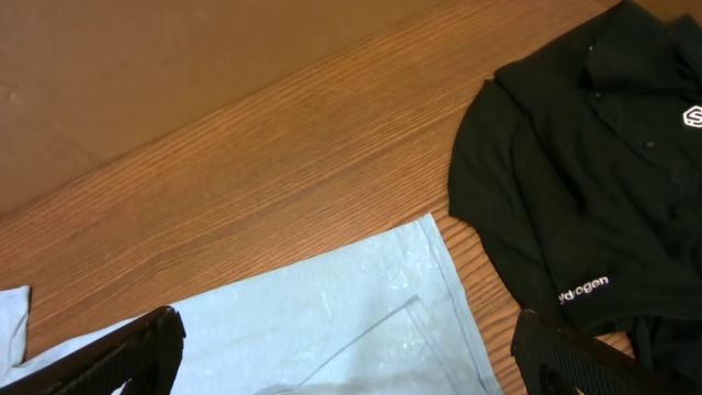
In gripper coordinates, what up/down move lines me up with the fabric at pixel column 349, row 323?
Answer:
down: 177 mm
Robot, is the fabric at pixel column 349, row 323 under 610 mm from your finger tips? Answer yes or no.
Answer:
yes
